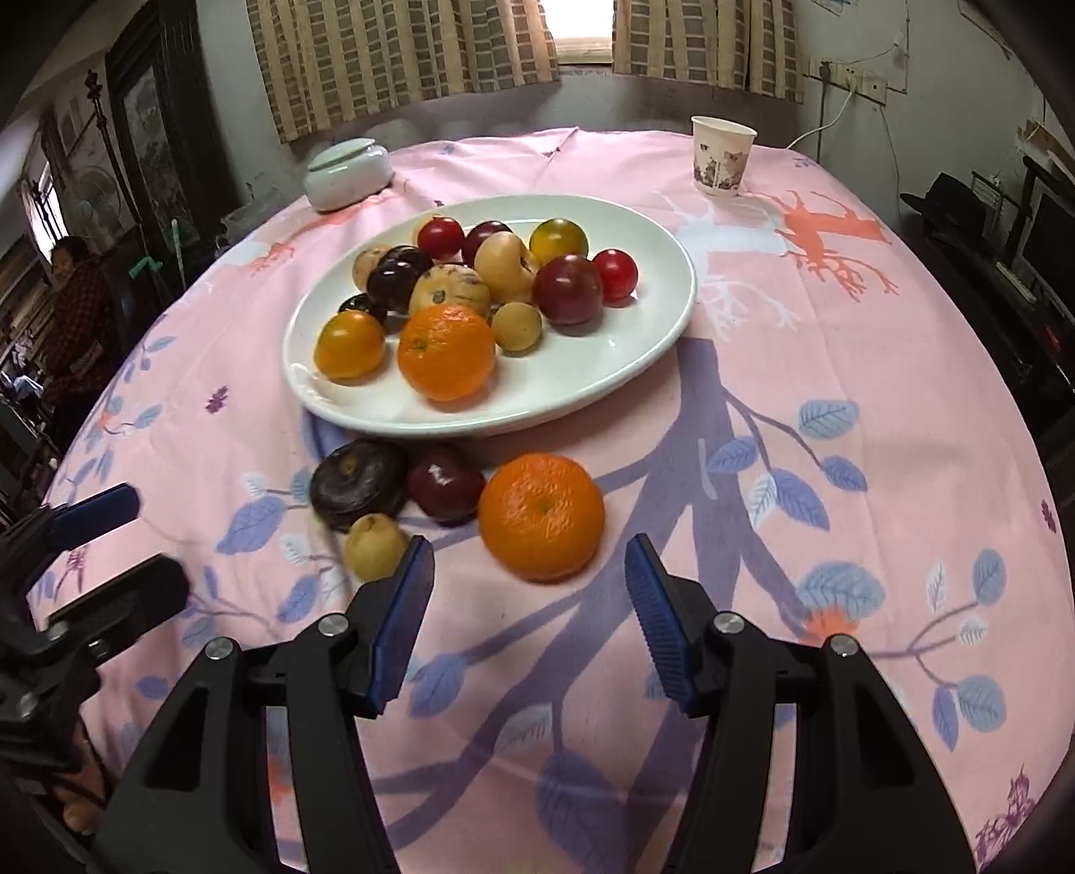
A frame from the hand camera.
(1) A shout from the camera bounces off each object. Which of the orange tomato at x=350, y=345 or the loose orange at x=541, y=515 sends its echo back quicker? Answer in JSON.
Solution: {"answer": "the loose orange"}
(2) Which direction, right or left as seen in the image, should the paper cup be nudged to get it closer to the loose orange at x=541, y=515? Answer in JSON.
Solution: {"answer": "left"}
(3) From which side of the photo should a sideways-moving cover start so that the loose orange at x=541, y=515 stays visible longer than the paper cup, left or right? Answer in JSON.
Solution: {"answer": "right"}
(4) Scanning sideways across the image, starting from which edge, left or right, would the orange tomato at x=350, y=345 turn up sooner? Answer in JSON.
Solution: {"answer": "left"}
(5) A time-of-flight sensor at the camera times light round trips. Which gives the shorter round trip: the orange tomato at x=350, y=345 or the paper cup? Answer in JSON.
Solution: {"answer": "the orange tomato"}
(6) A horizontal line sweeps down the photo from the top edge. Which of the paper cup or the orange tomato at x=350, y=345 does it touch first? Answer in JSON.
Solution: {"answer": "the paper cup"}
